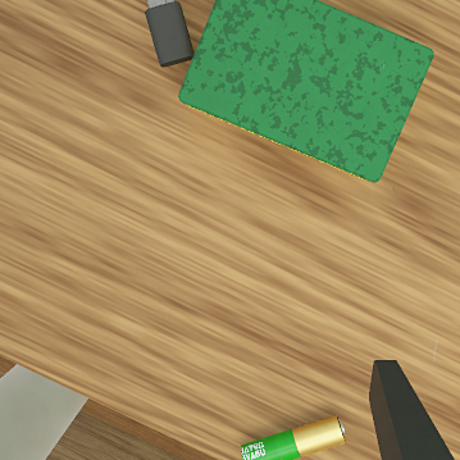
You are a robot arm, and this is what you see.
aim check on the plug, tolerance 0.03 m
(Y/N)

Y

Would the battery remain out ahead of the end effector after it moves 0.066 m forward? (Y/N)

Y

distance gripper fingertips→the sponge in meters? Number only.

0.211

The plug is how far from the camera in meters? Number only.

0.333

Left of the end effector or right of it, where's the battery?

right

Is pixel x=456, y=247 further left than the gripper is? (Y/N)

N

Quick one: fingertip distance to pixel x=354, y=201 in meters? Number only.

0.229

